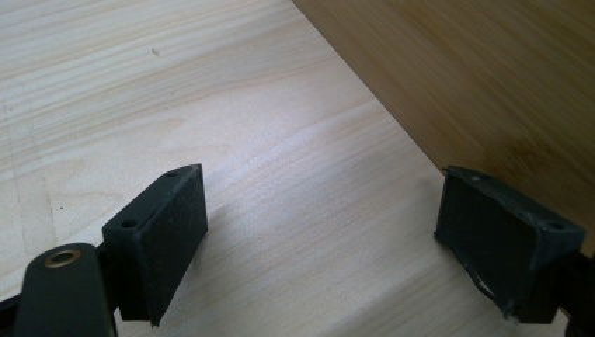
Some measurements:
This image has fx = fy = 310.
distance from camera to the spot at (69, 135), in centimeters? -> 14.4 centimeters
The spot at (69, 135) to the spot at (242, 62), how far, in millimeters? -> 92 millimeters
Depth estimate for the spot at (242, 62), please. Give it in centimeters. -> 16.8 centimeters
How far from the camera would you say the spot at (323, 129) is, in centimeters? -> 15.0 centimeters
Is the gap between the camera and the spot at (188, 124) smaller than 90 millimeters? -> no
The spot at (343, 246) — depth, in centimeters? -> 12.4 centimeters
